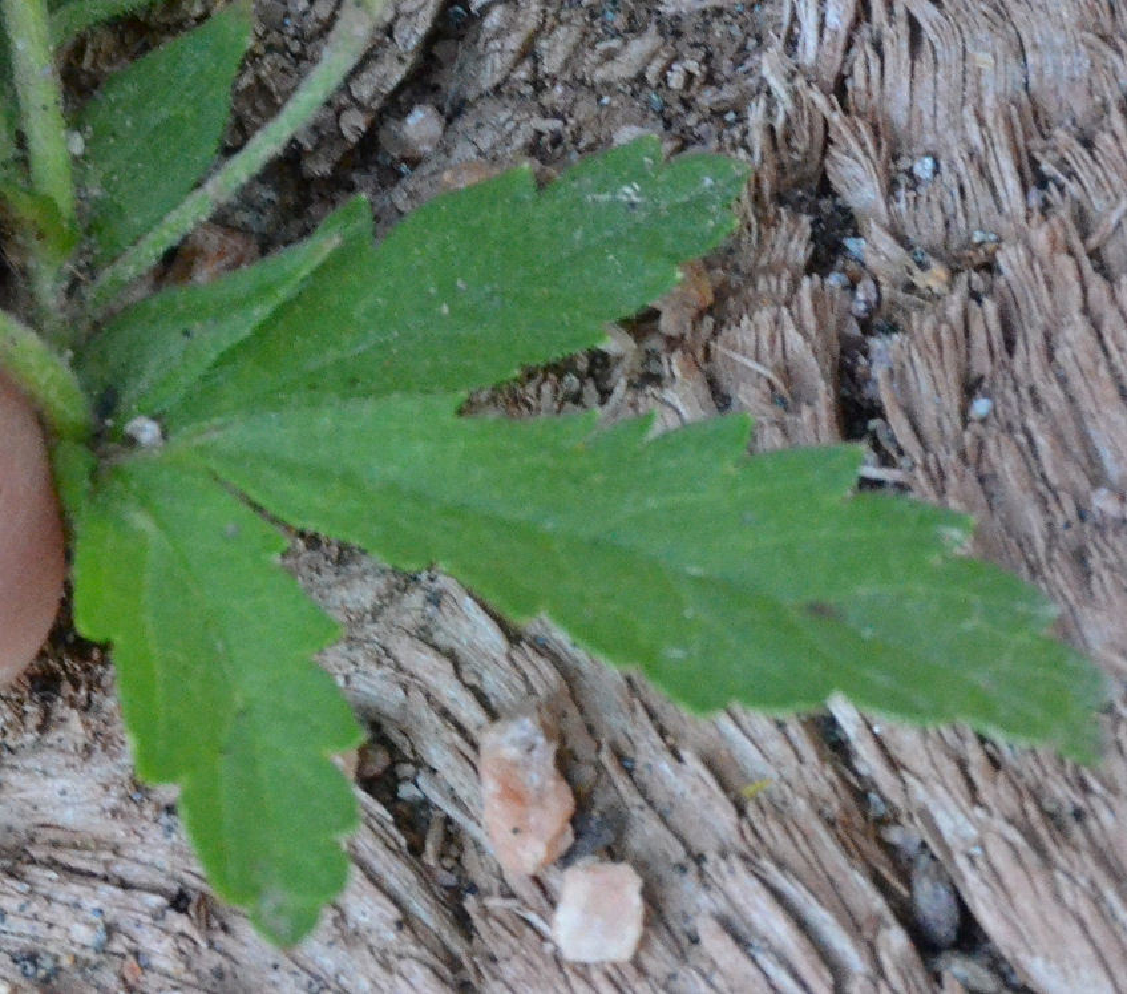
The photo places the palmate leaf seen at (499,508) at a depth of 8.0 cm.
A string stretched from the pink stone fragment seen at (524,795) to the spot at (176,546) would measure 2.0 cm.
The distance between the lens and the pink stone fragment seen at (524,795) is 8.6 cm.
